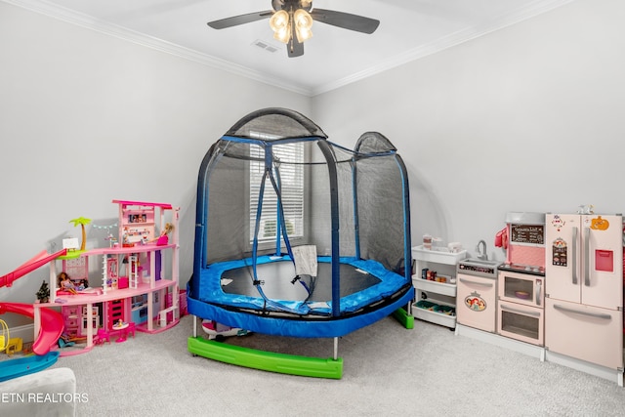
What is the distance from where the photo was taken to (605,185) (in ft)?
7.78

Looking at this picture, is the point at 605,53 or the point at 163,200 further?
the point at 163,200

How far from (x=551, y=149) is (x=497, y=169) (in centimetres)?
44

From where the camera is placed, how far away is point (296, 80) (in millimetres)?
4430

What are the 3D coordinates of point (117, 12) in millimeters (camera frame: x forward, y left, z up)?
(2791, 1802, 1815)

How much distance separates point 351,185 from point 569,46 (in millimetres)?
2139

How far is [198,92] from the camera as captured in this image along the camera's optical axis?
367cm

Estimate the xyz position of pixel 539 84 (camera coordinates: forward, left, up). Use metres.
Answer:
(2.67, -2.01, 1.10)

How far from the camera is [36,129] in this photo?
2672 millimetres

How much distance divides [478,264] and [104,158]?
3748mm

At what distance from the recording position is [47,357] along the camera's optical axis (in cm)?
226

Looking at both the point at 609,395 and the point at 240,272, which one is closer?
the point at 609,395

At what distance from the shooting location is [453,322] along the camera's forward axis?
2.90 metres

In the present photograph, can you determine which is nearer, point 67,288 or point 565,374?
point 565,374

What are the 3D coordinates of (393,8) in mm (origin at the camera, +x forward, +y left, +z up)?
(2740, -732, 1818)

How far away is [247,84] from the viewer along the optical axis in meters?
4.09

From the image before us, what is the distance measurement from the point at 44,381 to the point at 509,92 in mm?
3730

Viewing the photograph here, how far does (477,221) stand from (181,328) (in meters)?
3.14

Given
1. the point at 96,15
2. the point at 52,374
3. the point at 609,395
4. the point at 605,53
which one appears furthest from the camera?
the point at 96,15

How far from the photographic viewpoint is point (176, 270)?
313cm

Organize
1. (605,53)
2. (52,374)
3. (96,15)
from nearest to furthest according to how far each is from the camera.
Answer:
1. (52,374)
2. (605,53)
3. (96,15)

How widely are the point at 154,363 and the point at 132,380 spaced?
0.22 metres

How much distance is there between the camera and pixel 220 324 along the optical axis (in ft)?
8.37
